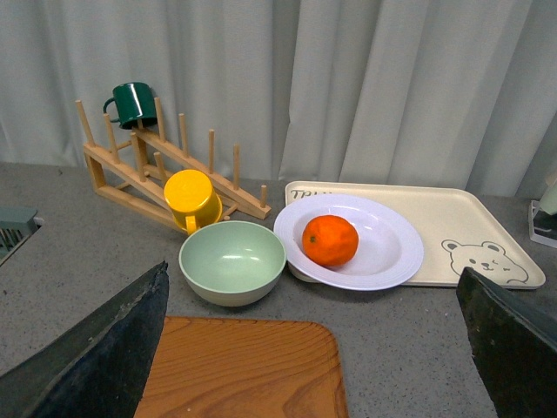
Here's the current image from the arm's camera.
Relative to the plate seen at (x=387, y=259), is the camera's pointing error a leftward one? yes
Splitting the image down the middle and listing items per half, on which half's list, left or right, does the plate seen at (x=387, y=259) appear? right
